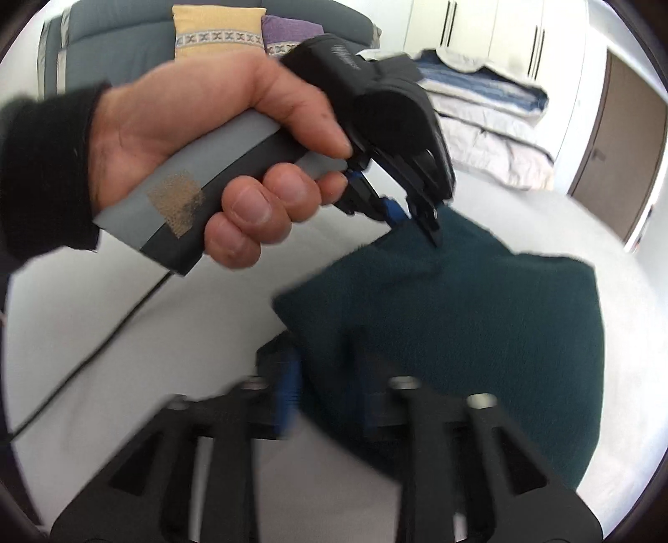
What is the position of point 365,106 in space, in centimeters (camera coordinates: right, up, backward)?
(1.6, 7.9, -10.5)

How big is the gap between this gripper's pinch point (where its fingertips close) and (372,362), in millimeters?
39

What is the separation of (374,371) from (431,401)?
2.5 centimetres

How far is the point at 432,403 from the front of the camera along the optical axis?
0.068 metres

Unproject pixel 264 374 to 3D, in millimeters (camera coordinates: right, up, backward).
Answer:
(-24, -38, -86)

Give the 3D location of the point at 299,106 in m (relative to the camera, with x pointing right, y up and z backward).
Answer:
(-0.014, 0.072, -0.097)

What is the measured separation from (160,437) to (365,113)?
155 mm

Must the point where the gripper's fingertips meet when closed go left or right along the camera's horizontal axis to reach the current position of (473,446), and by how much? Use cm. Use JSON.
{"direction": "right", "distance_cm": 3.8}

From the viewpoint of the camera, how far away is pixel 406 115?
103 millimetres

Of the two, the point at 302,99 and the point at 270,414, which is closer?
the point at 270,414

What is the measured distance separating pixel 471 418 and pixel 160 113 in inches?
5.60

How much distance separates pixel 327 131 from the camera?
0.331 feet

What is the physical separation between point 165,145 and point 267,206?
0.049 meters

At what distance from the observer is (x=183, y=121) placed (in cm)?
7.1

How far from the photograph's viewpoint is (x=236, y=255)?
0.097m

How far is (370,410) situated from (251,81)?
0.129 m

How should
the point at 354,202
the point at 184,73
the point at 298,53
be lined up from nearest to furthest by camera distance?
the point at 184,73 < the point at 298,53 < the point at 354,202

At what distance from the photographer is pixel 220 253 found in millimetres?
95

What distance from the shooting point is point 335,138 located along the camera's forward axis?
10.2 centimetres

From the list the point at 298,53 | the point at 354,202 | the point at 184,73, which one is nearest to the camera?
the point at 184,73

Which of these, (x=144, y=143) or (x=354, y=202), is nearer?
(x=144, y=143)

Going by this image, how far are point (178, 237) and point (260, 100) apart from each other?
6.9cm

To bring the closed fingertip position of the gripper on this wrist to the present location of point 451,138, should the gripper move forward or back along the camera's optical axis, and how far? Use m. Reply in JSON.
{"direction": "forward", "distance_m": 0.372}

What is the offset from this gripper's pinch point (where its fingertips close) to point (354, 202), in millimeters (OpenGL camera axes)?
(16, 88, -63)

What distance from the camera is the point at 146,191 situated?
0.076 m

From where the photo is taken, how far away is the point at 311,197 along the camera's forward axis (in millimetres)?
104
